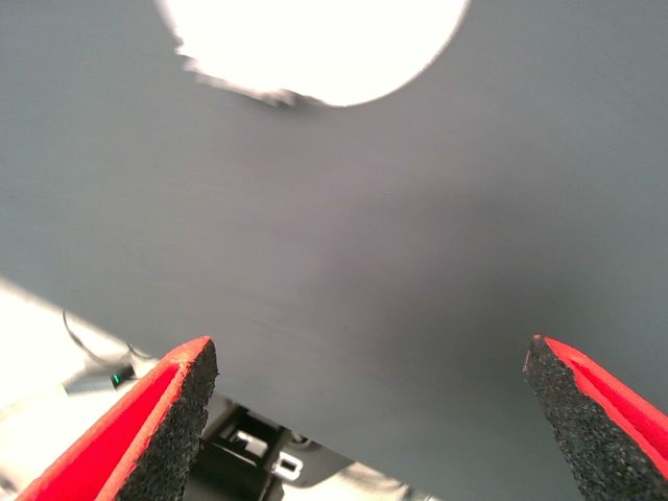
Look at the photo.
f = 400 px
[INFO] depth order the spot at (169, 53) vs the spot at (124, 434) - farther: The spot at (169, 53).
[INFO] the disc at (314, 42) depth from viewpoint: 198 millimetres.
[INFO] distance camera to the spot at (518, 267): 211 millimetres.
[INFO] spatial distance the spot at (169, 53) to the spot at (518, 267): 221 millimetres.
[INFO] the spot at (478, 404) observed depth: 234 millimetres.
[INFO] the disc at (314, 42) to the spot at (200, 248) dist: 133 millimetres.
